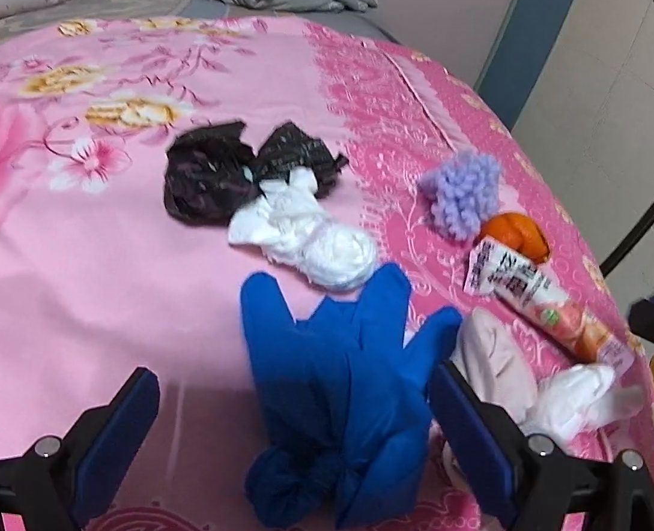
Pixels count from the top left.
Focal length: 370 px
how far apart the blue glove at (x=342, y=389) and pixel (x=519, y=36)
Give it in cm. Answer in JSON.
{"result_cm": 175.2}

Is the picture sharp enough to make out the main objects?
Yes, the main objects are easy to make out, though the image is a little soft and fine detail is limited.

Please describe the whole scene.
A pink floral cover is spread out with a loose group of soft, crumpled items on it, including black and white plastic wads, a blue glove, a fluffy purple piece, an orange item and a printed package. Two dark gripper fingers with blue pads reach in from the bottom corners. A pale surface is visible beyond the cover at the upper right.

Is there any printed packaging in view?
Yes, a printed wrapper or tube-like package lies on the right side.

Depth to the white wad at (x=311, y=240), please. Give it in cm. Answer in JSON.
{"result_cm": 18.3}

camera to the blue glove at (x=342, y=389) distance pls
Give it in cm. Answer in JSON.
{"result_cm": 12.3}

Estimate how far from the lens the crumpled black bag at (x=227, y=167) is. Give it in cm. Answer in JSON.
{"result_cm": 19.4}

